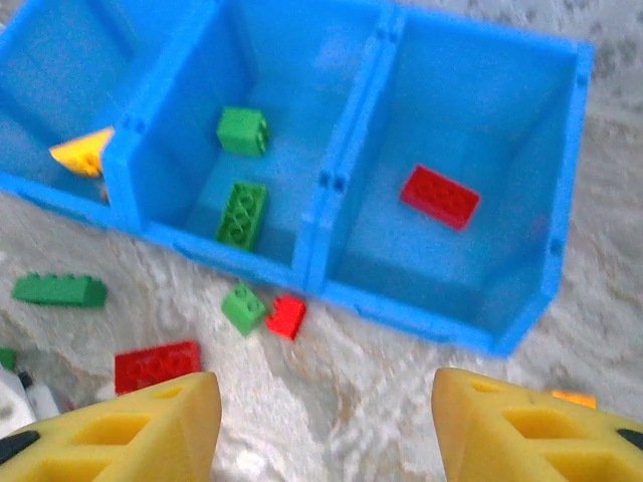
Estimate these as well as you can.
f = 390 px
Would moving the gripper rightward in the image take it from the red lego seen at x=440, y=198 toward the small green brick seen at x=242, y=306? No.
Held up as a printed transparency and seen from its printed side, which side of the red lego seen at x=440, y=198 would the small green brick seen at x=242, y=306 be on, left or right? Left.
